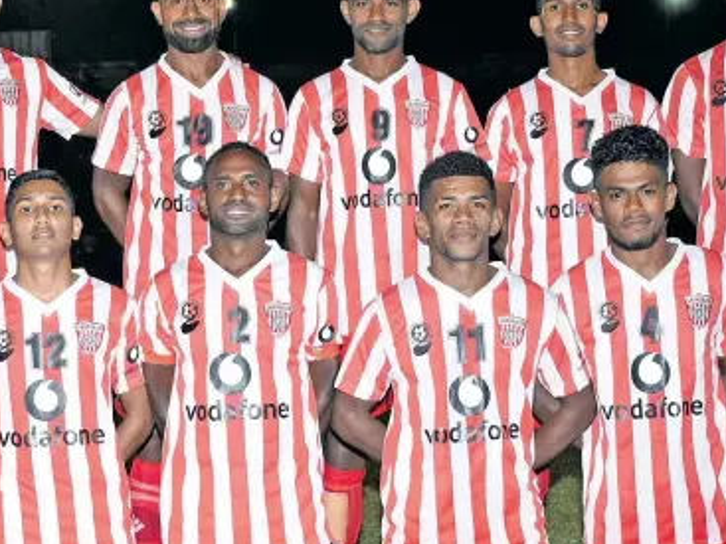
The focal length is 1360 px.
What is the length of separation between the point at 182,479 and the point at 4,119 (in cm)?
144

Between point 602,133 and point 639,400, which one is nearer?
point 639,400

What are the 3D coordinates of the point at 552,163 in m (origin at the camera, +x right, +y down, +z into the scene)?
(0.60, -0.34, 4.35)

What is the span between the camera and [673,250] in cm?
370

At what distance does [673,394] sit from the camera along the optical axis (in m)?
3.59

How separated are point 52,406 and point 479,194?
1202 millimetres

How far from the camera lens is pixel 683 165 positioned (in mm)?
4427

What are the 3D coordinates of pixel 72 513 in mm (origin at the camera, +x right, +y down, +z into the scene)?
(-718, 596, 3327)

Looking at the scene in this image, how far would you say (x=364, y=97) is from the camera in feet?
14.2

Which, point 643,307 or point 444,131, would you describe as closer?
point 643,307

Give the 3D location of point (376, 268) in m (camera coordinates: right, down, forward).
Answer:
(0.04, -0.01, 4.31)

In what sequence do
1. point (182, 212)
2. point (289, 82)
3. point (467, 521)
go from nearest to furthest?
point (467, 521), point (182, 212), point (289, 82)

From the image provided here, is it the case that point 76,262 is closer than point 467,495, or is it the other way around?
point 467,495

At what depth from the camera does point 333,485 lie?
4.16 metres

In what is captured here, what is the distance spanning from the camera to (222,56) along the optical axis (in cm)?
436

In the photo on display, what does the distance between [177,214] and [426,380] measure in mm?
1195

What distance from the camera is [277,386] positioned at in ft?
11.4

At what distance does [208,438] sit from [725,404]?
4.49 feet

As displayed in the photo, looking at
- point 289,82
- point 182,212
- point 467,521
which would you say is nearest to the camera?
point 467,521

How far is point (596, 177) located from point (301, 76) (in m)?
16.4

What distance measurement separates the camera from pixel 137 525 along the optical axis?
4137 mm

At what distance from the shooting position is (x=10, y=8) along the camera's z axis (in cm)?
2342

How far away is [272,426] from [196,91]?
4.25 feet
